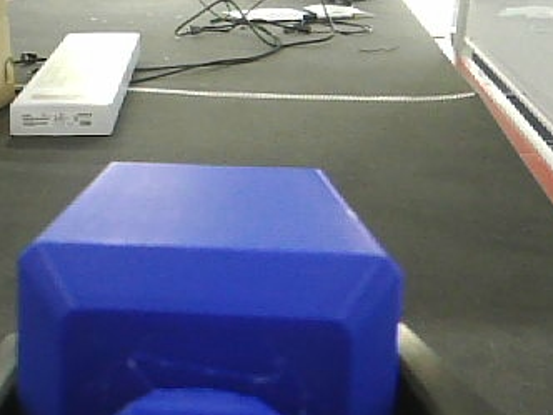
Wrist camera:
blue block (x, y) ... (209, 294)
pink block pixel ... No pink block visible.
